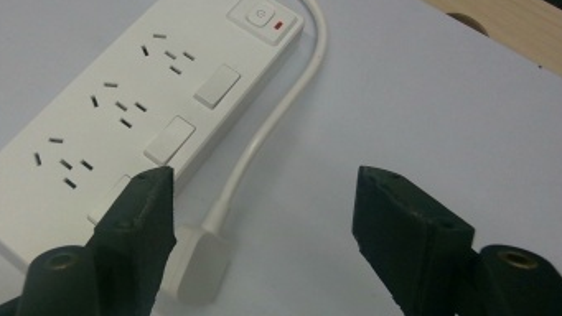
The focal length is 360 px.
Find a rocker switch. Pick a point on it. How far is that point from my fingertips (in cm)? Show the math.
Where the fingertips would meet: pixel (259, 198), depth ~ 11.2 cm
Rocker switch: pixel (168, 139), depth ~ 19.7 cm
Ahead = object depth - fingertip depth = 19.7 - 11.2 = 8.5 cm
Right of the fingertips ~ -4.3 cm
Down from the fingertips ~ -2.6 cm
Total distance = sqrt(ahead**2 + right**2 + down**2) = sqrt(8.5**2 + (-4.3)**2 + (-2.6)**2) = 9.9 cm
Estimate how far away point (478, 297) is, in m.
0.066
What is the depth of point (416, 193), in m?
0.084
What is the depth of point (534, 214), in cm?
21.9
